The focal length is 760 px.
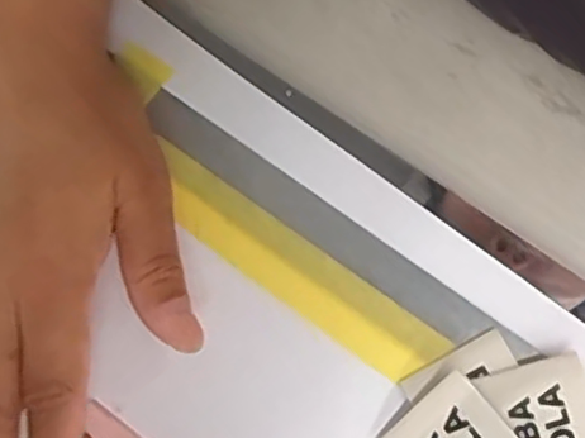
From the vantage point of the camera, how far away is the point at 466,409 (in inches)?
10.37

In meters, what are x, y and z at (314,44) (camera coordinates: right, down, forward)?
(0.010, -0.075, 0.324)

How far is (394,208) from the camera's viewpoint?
29.3 centimetres

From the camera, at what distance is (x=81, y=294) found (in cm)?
26.7

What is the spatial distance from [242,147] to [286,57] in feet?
0.158

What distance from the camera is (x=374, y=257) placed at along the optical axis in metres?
0.290

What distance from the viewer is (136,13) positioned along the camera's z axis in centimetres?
32.4

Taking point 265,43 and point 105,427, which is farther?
point 265,43

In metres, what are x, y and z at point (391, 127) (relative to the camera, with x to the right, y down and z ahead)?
(0.042, -0.038, 0.312)

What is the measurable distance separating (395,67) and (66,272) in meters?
0.152

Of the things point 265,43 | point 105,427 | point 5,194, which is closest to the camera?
point 5,194

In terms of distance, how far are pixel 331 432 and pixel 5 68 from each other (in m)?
0.172

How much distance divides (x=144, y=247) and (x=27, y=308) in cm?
4.1

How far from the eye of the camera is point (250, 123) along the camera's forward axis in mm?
306

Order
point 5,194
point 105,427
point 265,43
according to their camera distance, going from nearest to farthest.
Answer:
1. point 5,194
2. point 105,427
3. point 265,43

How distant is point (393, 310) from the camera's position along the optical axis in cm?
28.3

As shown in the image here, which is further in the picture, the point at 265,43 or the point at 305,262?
the point at 265,43

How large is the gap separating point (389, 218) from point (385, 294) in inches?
1.18

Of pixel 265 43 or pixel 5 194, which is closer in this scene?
pixel 5 194

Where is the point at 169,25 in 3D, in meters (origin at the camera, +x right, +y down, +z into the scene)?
(-0.050, -0.081, 0.324)

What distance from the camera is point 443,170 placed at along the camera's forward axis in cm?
30.9

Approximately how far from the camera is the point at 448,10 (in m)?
0.319

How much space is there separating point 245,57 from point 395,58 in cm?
6.4
